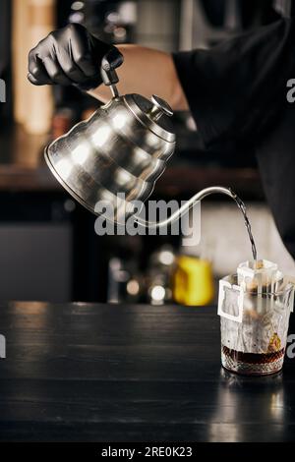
<question>How far back from the lens is the stainless steel gooseneck kettle, in meters? Answer in a sentence.</question>
<answer>I'd estimate 1.44 metres.</answer>
<question>Is the spot at pixel (207, 54) at a shallower depth than the kettle spout? Reply YES or NO.</question>
<answer>NO</answer>
<question>What distance is the kettle lid from the camera at, in meters? Tell me briefly.</question>
<answer>Depth: 1.43 metres.</answer>
<question>How far into the scene is the black latex glove, counting from the camera, in meters? Tell me briefly.</question>
<answer>1.52 metres.</answer>
<question>Is the spot at pixel (288, 49) less than 4.8 metres away from where the picture was taken? Reply YES or NO.</question>
<answer>YES</answer>
<question>which is nearer, the spot at pixel (219, 64) or the spot at pixel (45, 365)
Answer in a sentence.</question>
<answer>The spot at pixel (45, 365) sits closer.</answer>
<question>In the actual world, the kettle lid at pixel (152, 114) is how far from the black latex glove at pixel (71, 58), in meters? Tell me briefly.</question>
<answer>roughly 0.15 metres</answer>
